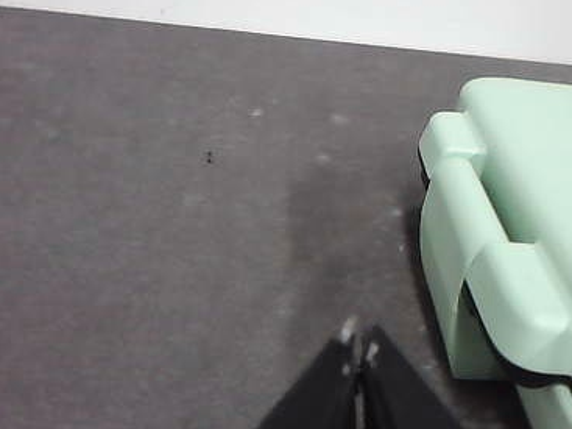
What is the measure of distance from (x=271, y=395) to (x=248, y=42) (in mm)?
458

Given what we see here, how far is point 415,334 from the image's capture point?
0.34 m

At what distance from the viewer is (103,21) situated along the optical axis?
0.70 meters

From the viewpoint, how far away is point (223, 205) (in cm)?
42.5

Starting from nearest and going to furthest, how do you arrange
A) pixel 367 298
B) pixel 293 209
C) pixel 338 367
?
pixel 338 367, pixel 367 298, pixel 293 209

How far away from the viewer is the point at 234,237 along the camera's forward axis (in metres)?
0.40

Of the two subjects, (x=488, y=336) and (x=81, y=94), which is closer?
(x=488, y=336)

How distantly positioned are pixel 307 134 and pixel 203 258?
0.568ft

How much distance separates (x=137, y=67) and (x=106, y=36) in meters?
0.08

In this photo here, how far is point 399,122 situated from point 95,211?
254 mm

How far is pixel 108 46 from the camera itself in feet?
2.11

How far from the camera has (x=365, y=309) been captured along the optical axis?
1.158 ft

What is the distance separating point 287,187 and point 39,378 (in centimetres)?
19.7

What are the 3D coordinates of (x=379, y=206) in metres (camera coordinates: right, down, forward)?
(0.059, -0.005, 0.441)

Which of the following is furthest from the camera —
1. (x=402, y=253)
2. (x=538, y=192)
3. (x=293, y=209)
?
(x=293, y=209)

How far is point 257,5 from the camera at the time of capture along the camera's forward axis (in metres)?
0.70

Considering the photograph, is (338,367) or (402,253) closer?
(338,367)

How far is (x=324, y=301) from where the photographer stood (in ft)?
1.17

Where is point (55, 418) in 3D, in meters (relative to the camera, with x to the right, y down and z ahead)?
(-0.087, 0.077, 0.284)

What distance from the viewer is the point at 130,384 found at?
30.1 cm

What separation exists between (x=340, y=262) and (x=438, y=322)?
6.5cm

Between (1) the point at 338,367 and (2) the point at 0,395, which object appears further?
(2) the point at 0,395

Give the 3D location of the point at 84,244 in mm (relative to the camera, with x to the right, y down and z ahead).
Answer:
(-103, 15, 382)
